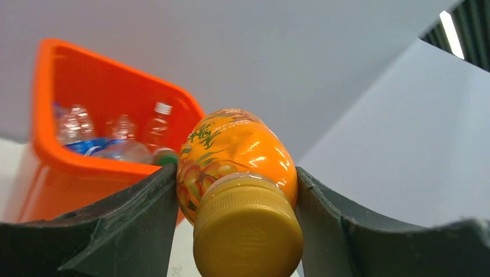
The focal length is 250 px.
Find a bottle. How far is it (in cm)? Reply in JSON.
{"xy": [237, 179], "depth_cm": 9.5}
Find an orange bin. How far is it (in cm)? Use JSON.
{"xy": [65, 180], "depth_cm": 27.9}
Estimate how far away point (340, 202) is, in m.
0.089
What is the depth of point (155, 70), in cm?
67.0
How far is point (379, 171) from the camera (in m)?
0.905
